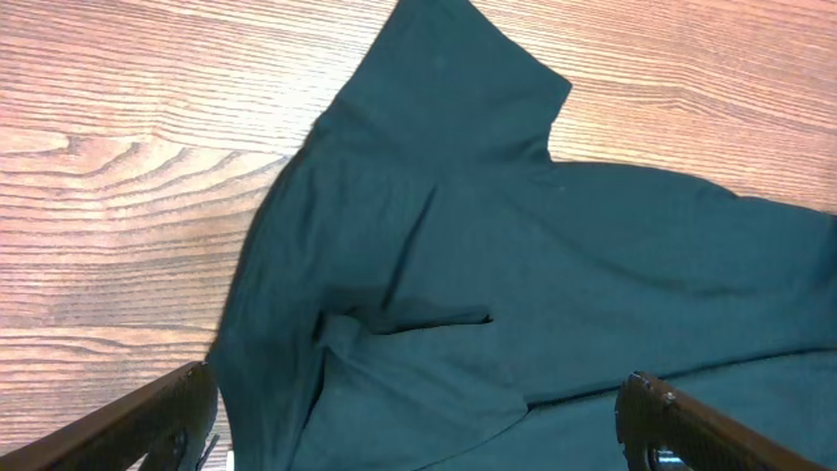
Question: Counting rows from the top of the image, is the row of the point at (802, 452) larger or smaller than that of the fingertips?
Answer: larger

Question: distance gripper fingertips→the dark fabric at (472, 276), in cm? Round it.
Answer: 25

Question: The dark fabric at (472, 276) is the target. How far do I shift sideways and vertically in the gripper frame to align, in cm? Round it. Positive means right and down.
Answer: [4, 11]

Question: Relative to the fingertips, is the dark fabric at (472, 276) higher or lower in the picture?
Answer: higher

